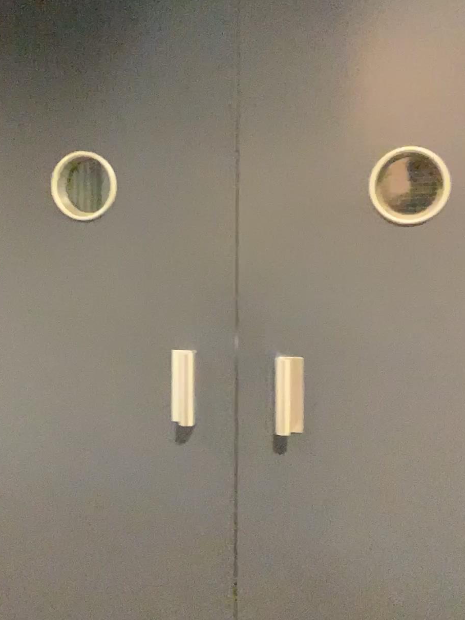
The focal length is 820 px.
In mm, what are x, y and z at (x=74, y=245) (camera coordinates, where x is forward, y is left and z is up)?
(2284, 446, 182)

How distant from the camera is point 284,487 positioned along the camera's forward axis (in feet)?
7.26

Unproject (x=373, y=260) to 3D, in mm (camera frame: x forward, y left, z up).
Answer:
(2085, -357, 125)

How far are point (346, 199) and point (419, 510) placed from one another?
0.82m

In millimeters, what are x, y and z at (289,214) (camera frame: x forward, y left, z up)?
(2125, -146, 248)

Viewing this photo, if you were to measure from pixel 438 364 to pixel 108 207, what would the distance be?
971 millimetres

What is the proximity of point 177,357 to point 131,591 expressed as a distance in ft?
2.31

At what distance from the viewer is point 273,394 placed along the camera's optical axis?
7.17ft

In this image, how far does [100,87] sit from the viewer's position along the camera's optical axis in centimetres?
221

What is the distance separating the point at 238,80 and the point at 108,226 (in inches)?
21.0

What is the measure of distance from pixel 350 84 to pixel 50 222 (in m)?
0.91

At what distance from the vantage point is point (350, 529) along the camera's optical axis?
218 centimetres

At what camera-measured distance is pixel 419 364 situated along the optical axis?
2.09 metres

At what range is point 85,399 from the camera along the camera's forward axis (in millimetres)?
2337

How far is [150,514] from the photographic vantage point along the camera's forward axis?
2.33 m

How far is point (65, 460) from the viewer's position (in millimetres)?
2372

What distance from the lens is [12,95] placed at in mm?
2278
